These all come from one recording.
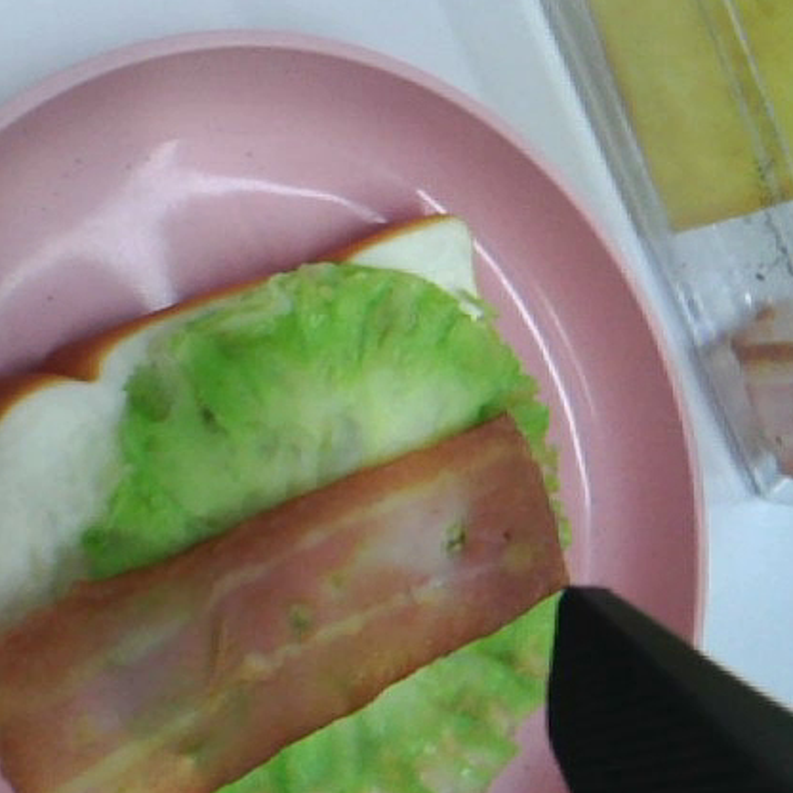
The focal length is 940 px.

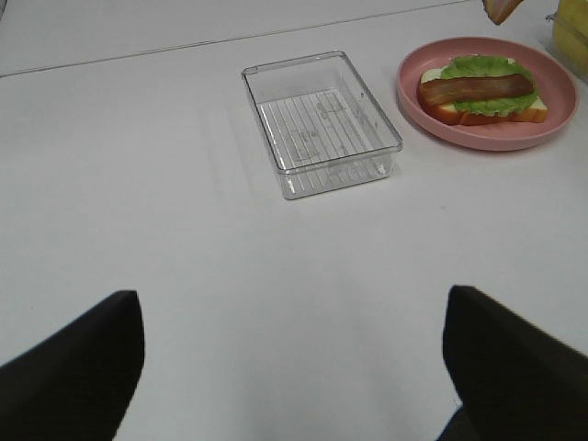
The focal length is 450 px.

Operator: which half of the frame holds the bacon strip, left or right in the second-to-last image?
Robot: Left
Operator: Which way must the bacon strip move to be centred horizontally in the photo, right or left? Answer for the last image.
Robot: Left
